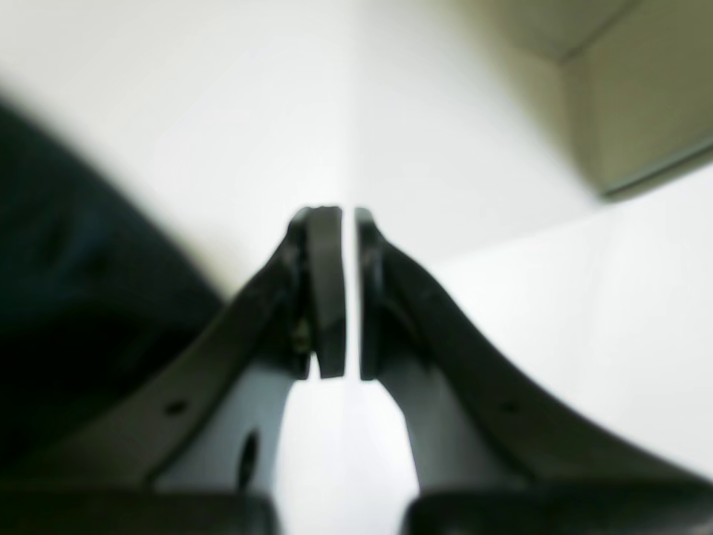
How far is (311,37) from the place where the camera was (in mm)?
200

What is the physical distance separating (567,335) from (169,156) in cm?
20.4

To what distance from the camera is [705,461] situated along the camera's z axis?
232 millimetres

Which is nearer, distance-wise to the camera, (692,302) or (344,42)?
(344,42)

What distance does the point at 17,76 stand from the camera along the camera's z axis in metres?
0.132

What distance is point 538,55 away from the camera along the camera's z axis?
29.6cm

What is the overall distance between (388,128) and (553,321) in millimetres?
130

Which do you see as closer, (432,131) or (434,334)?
(434,334)

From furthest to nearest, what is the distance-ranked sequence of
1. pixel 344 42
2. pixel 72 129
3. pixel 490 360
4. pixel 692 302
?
1. pixel 692 302
2. pixel 344 42
3. pixel 72 129
4. pixel 490 360

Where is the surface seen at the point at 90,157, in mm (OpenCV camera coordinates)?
(-90, -37, 135)

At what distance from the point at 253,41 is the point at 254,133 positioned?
0.050 meters

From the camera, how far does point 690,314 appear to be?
274 millimetres

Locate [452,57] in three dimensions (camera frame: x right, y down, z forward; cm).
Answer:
(5.8, -12.7, 24.7)

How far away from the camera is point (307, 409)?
0.462 feet

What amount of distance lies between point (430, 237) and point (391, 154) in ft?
0.146

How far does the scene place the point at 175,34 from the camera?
6.50 inches

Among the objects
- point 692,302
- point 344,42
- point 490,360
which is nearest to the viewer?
point 490,360

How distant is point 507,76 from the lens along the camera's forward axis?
0.268 m

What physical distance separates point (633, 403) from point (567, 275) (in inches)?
2.98

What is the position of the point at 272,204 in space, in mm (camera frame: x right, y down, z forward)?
(-33, -25, 160)

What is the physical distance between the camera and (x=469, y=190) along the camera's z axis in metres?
0.215

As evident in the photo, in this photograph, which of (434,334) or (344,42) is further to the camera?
(344,42)

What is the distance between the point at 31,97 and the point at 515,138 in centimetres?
23.6
